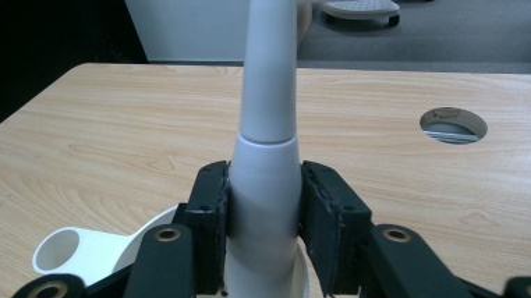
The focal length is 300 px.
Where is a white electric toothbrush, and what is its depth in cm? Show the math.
Pixel: (265, 174)
Endpoints: (232, 165), (298, 168)
Size in pixels = √((298 − 232)² + (168 − 165)²) = 66 px
Real size ≈ 2.0 cm
Depth = focal length × real size / size in pixels = 300 × 2.0 / 66 = 9.1 cm
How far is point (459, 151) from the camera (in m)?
0.243
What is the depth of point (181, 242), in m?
0.066
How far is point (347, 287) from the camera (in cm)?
7.6
